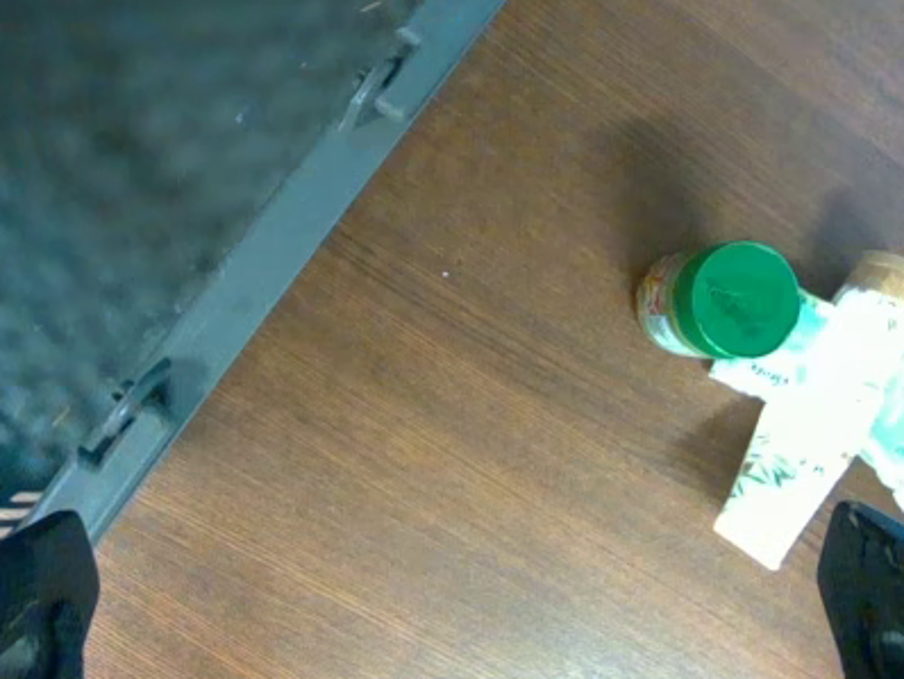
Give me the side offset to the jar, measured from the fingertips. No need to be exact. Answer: 0.14 m right.
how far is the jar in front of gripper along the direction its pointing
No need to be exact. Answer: 0.29 m.
